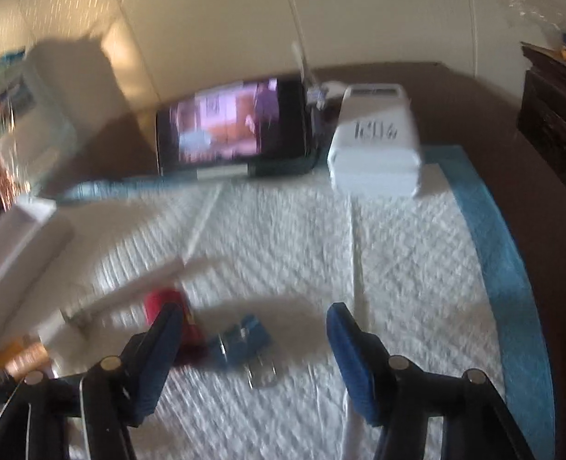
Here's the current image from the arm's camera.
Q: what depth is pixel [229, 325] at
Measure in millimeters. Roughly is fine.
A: Approximately 155 millimeters.
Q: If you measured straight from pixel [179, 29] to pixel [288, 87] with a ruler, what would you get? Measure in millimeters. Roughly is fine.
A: Approximately 498 millimeters.
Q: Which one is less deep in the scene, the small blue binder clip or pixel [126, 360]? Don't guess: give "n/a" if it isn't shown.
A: Pixel [126, 360].
